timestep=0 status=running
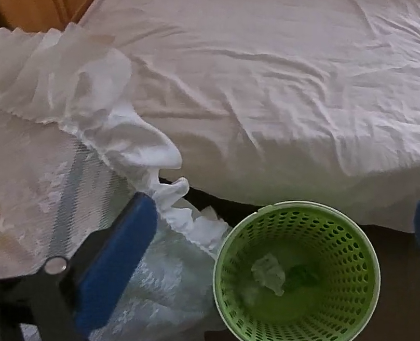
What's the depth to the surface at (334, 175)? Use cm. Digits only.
56.5
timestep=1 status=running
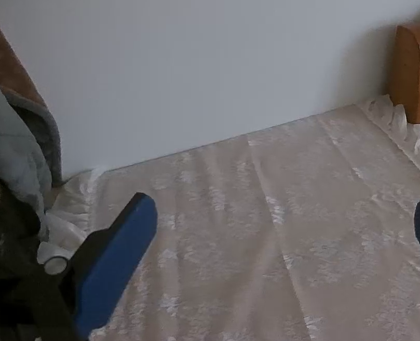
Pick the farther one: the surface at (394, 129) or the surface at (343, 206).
surface at (394, 129)
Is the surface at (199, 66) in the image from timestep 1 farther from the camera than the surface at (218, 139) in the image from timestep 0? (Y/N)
N
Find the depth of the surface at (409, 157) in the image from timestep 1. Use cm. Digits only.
49.0
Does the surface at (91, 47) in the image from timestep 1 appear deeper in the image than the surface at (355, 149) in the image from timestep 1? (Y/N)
N
